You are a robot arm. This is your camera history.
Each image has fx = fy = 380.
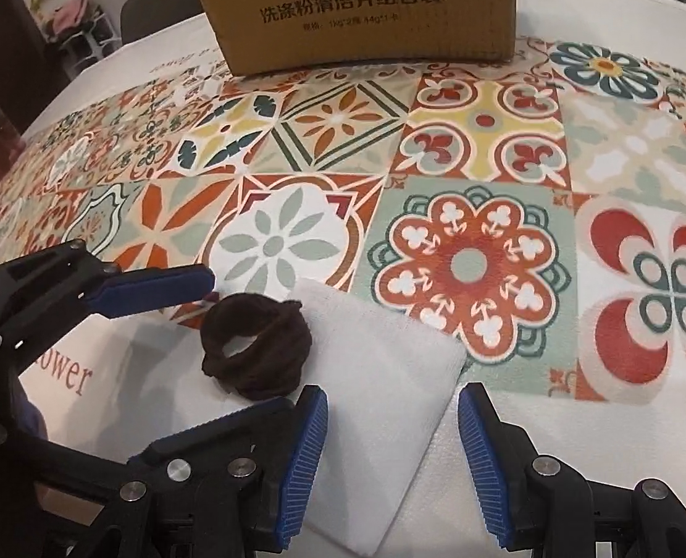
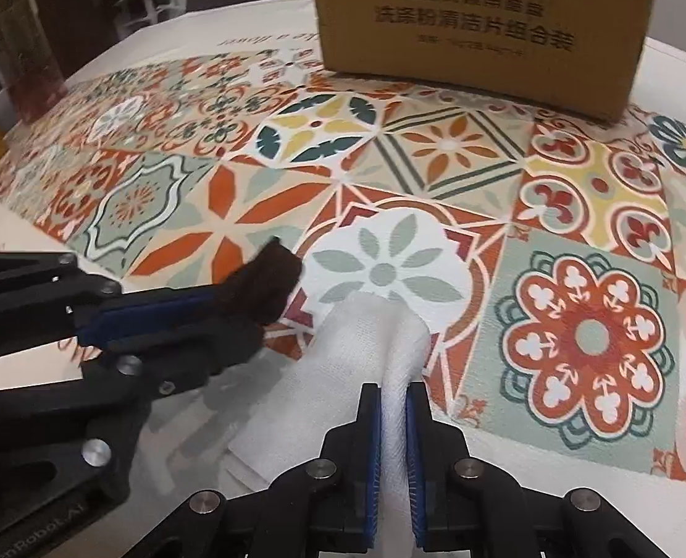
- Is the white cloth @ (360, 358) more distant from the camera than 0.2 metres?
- No.
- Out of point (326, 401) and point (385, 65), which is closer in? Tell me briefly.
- Point (326, 401), it seems.
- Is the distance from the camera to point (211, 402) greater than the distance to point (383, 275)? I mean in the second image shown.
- No.
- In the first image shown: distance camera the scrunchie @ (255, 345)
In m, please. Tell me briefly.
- Somewhere near 0.130 metres.
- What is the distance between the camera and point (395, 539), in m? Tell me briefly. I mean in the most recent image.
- Somewhere near 0.097 metres.
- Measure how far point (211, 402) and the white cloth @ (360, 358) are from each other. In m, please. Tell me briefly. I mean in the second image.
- 0.062 metres
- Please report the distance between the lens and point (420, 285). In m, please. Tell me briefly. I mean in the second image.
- That's 0.154 metres.
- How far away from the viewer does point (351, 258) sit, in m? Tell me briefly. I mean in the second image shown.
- Depth: 0.168 metres.
